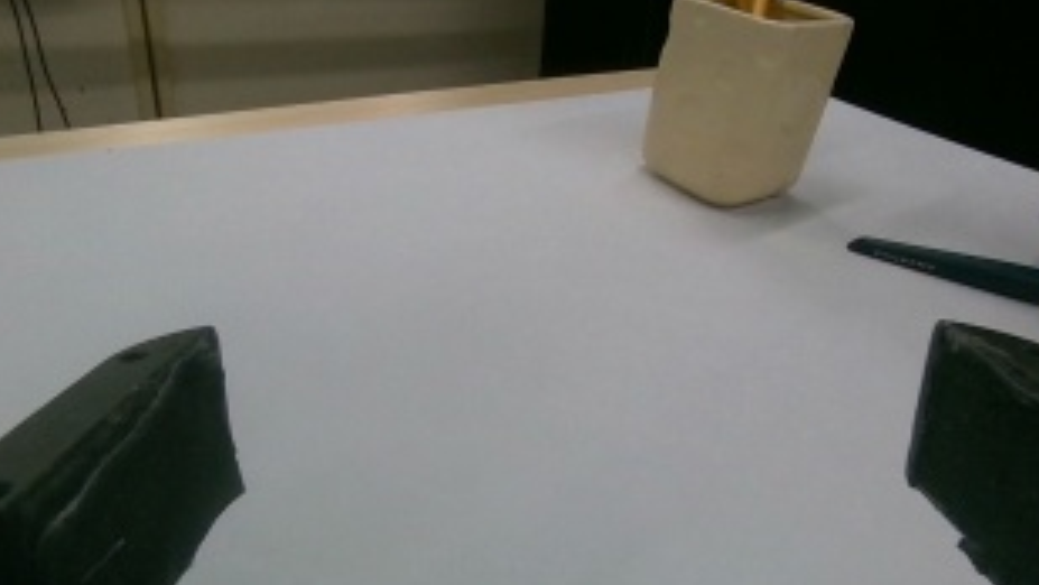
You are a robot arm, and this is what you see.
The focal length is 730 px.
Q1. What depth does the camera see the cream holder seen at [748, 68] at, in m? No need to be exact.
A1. 0.39 metres

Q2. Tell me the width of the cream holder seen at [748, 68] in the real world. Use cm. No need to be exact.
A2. 9 centimetres

